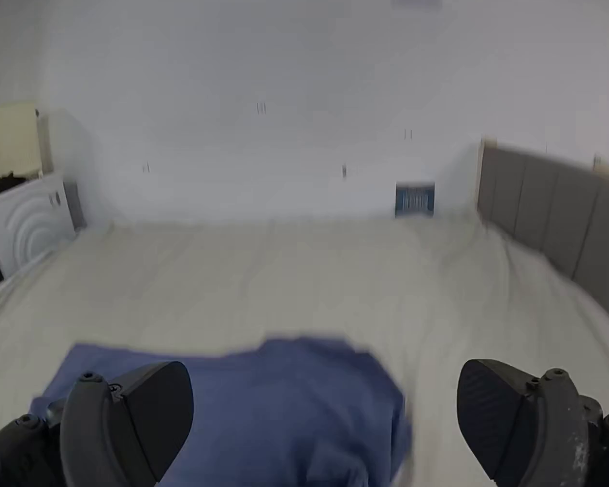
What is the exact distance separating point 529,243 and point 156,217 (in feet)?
5.249

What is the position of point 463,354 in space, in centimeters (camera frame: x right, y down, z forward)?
(26.7, 19.3, 39.3)

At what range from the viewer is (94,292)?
646 mm

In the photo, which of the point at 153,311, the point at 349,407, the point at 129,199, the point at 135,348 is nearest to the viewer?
the point at 349,407

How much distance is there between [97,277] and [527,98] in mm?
1855

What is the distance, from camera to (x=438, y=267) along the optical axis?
65.0 centimetres

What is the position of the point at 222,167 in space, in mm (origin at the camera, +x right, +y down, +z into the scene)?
(-376, -337, 1179)

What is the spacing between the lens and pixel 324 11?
2.802ft

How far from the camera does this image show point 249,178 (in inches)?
46.59

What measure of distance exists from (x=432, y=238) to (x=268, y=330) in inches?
24.11

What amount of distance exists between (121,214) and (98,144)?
0.423 m

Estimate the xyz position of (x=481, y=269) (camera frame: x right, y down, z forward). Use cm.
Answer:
(44.9, 7.1, 60.2)

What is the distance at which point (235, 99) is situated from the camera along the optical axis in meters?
1.052

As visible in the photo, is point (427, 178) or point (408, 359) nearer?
point (408, 359)

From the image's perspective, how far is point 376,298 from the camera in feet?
1.873

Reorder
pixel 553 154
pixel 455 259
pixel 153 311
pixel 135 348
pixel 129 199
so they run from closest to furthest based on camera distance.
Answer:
pixel 135 348, pixel 153 311, pixel 455 259, pixel 553 154, pixel 129 199

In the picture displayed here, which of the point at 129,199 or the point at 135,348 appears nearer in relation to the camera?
the point at 135,348

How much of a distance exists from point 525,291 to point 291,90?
1.070m

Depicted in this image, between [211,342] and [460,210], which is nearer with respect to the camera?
[211,342]

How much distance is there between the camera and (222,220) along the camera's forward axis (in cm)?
127.0

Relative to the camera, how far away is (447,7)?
0.759m

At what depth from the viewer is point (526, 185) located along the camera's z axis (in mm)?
635

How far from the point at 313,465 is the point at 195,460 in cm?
15.7
